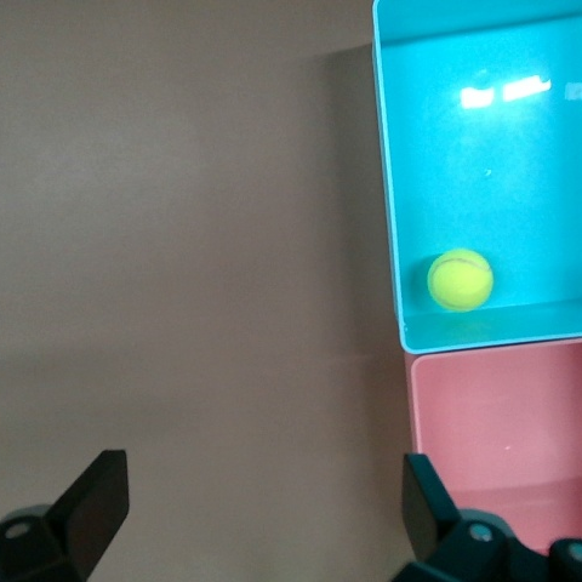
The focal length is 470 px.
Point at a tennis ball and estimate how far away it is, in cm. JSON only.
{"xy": [460, 275], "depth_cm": 47.2}
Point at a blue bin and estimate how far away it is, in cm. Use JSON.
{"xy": [521, 108], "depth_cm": 49.4}
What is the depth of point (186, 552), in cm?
61.8
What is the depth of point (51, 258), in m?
0.549
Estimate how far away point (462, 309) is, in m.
0.486
